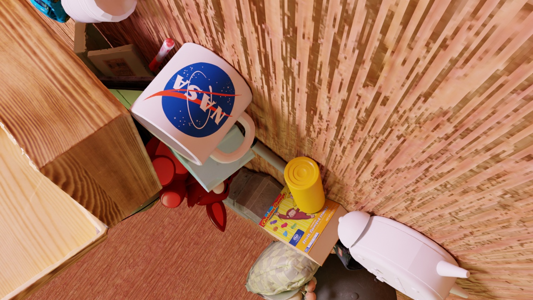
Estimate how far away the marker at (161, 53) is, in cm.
46.5
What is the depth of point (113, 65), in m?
0.57
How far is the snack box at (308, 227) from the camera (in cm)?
61.5
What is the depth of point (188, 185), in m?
0.61
